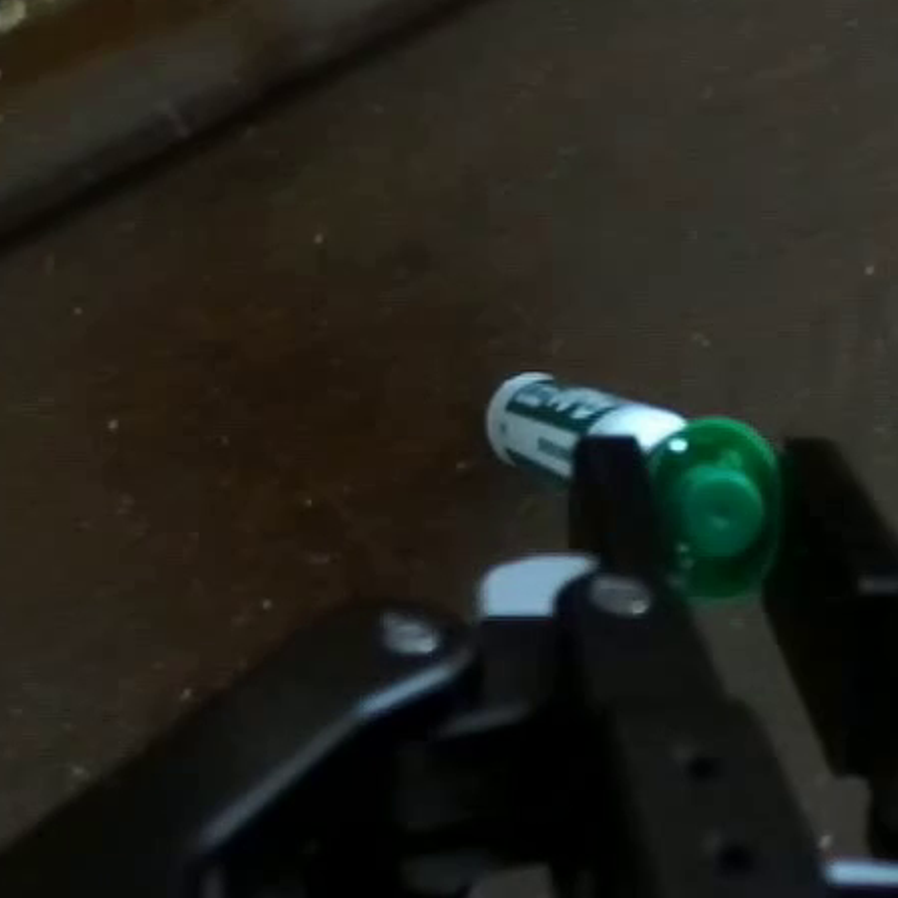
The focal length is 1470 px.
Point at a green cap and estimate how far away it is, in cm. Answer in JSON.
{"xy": [714, 469], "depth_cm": 16.1}
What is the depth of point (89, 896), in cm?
9.0
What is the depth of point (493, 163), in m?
0.282
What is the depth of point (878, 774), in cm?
13.2
